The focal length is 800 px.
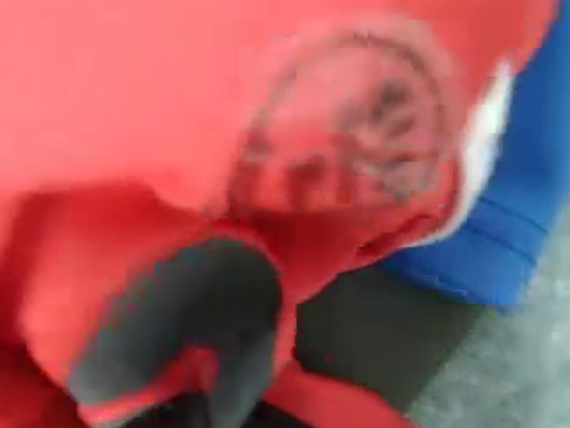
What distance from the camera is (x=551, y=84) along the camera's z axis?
5.61 inches

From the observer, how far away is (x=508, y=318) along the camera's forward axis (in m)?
0.169

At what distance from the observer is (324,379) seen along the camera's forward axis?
16.1 centimetres

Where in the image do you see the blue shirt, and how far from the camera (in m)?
(526,189), 0.149 m

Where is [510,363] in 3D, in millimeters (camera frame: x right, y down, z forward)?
(48, 32, 171)

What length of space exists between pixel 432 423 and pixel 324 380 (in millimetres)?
31

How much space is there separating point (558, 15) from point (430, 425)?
3.48 inches

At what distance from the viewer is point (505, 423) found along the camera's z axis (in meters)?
0.175

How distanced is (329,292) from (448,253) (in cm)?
2.4

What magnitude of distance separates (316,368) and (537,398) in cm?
5.1

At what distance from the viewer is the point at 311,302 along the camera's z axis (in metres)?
0.157

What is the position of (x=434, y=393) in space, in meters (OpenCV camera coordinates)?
(0.032, 0.039, 0.173)

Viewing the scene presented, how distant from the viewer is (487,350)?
0.170 m

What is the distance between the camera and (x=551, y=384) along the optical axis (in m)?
0.173

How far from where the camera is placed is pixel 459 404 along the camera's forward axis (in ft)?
0.570
